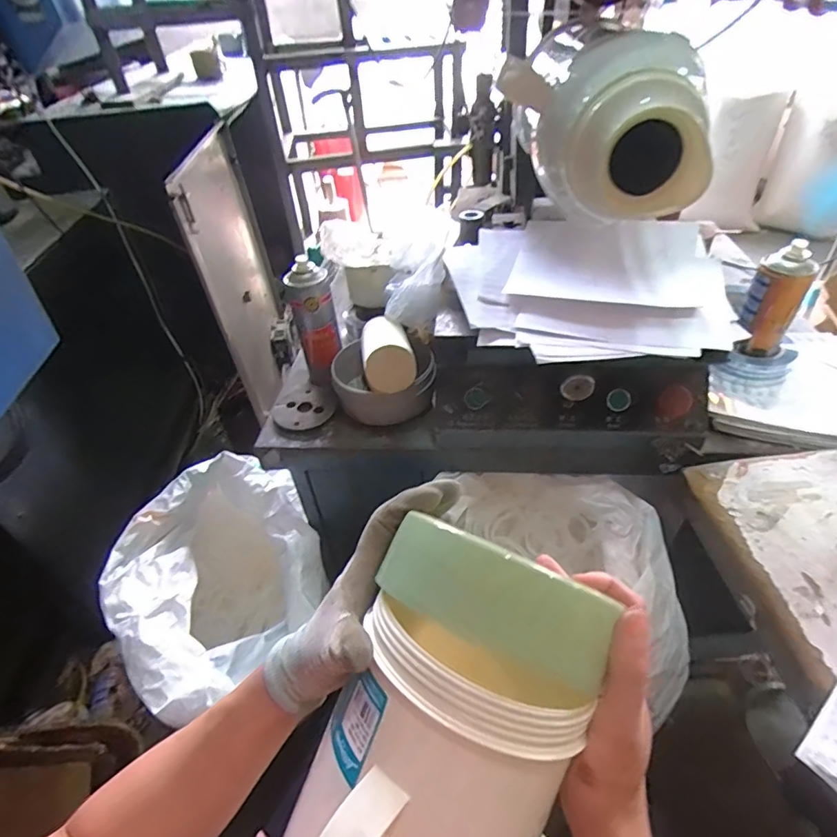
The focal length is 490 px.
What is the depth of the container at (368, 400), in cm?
75.7
